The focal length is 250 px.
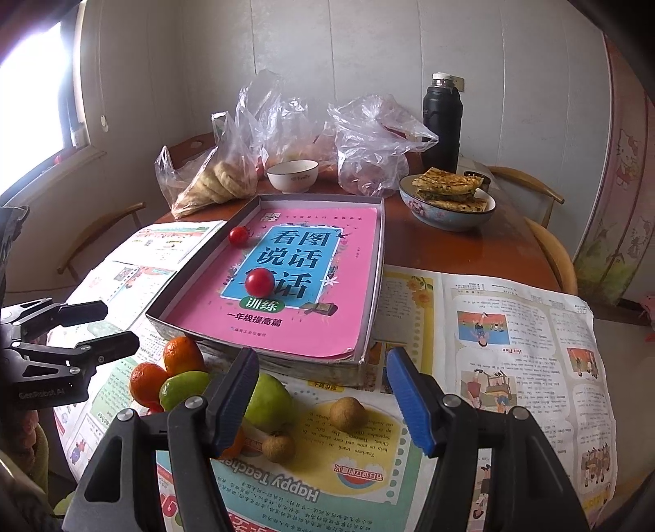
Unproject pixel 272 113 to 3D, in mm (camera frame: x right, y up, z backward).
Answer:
(-117, 386, -460)

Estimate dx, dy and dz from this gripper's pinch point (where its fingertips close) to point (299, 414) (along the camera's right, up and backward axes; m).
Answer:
(-0.021, -0.064, -0.049)

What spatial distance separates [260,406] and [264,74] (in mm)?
672

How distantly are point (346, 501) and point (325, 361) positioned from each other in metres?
0.105

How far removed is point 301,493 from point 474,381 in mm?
169

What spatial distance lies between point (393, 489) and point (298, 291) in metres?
0.210

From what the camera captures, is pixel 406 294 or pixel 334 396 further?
pixel 406 294

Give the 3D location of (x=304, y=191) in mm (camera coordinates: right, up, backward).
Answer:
(-43, 203, -515)

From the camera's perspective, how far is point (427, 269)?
0.303 m

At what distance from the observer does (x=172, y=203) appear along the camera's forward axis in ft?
1.655

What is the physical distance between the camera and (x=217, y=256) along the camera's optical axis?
0.334 m

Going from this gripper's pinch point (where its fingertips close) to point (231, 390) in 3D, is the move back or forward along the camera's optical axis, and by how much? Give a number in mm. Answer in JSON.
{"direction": "back", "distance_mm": 45}

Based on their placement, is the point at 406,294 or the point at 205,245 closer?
the point at 406,294

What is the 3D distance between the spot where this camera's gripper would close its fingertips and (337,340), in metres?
0.089

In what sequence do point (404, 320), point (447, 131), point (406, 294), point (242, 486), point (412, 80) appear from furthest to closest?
1. point (412, 80)
2. point (447, 131)
3. point (406, 294)
4. point (404, 320)
5. point (242, 486)

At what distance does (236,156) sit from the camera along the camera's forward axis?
470 millimetres

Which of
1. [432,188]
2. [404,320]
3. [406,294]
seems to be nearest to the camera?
[404,320]

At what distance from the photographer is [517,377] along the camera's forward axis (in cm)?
17.6

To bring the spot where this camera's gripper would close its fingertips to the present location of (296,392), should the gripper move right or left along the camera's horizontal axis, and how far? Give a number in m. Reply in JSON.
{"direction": "left", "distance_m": 0.024}

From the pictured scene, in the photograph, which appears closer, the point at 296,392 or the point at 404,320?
the point at 296,392

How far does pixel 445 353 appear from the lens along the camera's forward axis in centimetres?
20.9

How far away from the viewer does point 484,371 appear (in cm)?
18.9

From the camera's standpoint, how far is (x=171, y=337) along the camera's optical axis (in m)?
0.227

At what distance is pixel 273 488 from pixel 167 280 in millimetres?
310

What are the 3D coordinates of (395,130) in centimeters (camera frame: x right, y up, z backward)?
(13.7, 30.0, -40.6)

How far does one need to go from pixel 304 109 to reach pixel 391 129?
18.6 centimetres

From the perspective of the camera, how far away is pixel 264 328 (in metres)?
0.233
